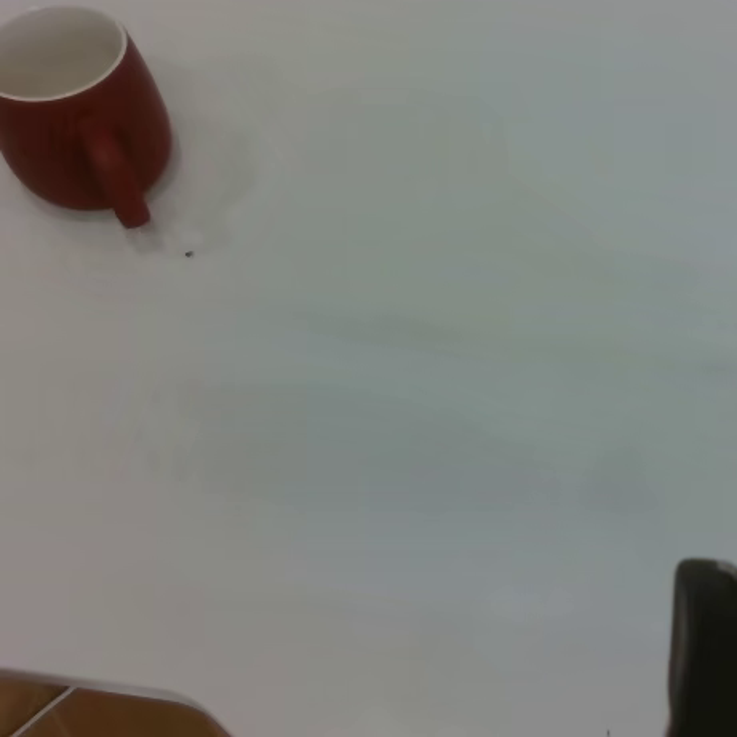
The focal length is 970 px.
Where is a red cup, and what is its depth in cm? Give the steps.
Position in the image: (83, 114)
Endpoints: (85, 8), (85, 208)
Apparent size = 208 - 8 = 200 px
Actual size ~ 10.8 cm
Depth = focal length * actual size / apparent size = 970 * 10.8 / 200 = 52.4 cm
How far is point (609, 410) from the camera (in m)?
0.512
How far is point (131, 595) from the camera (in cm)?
45.8
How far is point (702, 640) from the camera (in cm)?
10.1
